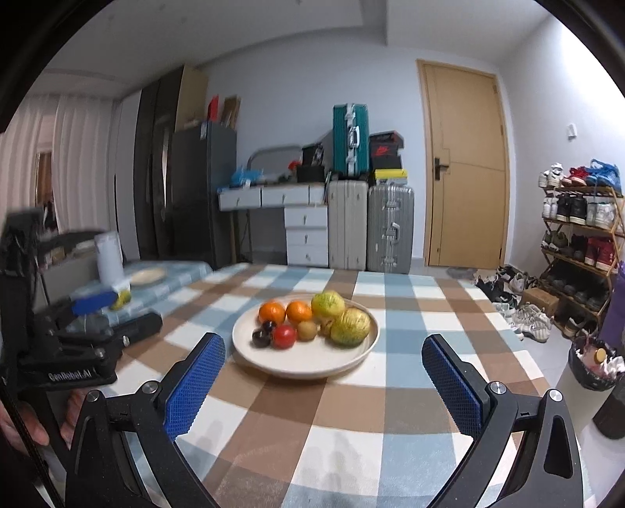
Q: the camera and the point at (129, 251) less than 6 m apart? Yes or no?
A: yes
Q: What distance is the point at (274, 394) from the camera at? Tell me briefly.
A: The point at (274, 394) sits about 0.23 m away.
Q: In this picture, how far from the camera is the point at (378, 265)? Tell me briefly.
A: 1.88 m, roughly.
Q: please estimate depth for the point at (397, 238)
Tell me briefly.
A: Its depth is about 1.79 m.
Q: Quick one: the point at (340, 449) or the point at (153, 219), which is farther out from the camera? Tell me briefly.
A: Farther: the point at (153, 219)
Q: Find the real distance, not the image one, between the point at (129, 251) and the point at (153, 219). Tell me briefly.
A: roughly 0.79 m
